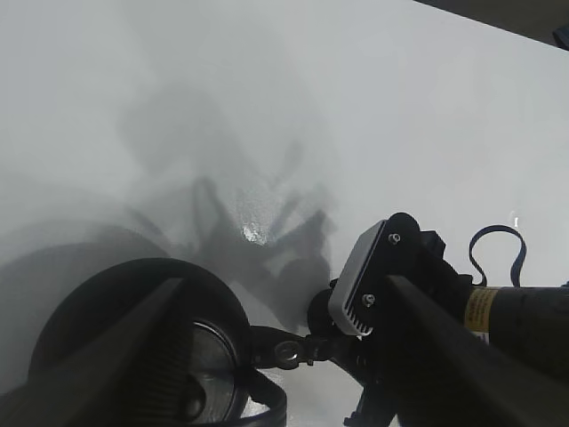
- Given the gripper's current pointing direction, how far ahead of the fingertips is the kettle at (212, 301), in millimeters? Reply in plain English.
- That'd be 129 mm.
